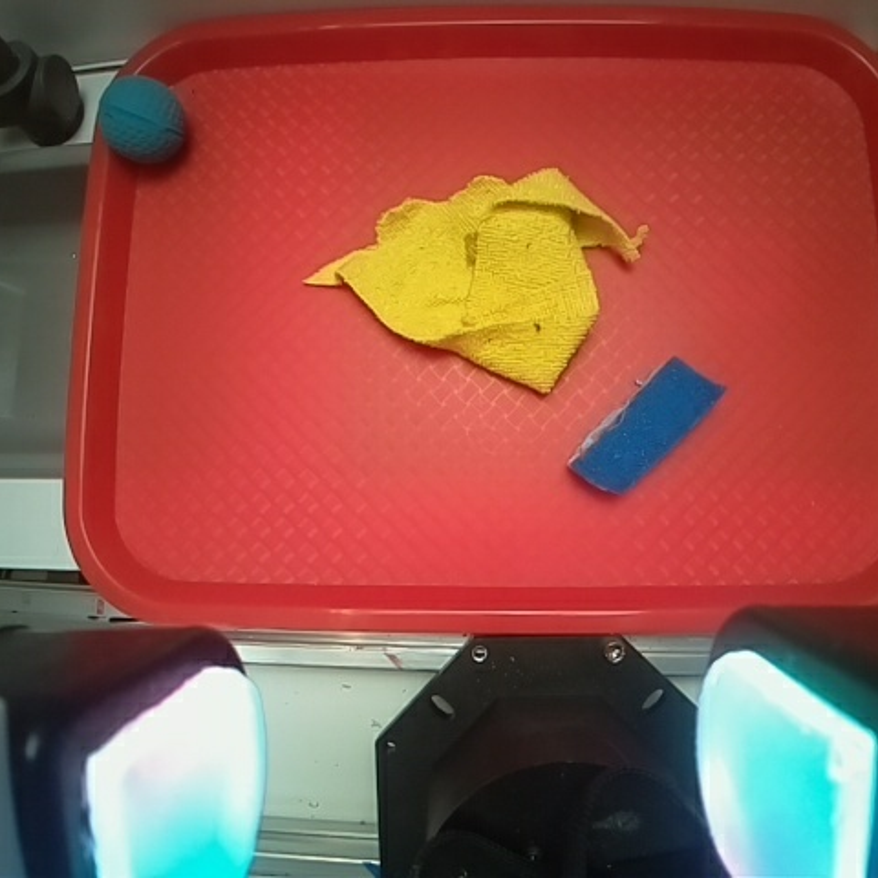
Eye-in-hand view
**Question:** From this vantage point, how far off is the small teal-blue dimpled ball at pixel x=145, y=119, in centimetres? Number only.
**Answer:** 30.1

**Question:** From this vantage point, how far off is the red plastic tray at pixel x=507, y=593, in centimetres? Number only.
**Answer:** 29.5

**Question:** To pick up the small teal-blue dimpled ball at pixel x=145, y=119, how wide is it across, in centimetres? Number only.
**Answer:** 4.5

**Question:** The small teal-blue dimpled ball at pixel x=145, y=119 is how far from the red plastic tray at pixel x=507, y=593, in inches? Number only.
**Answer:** 12.1

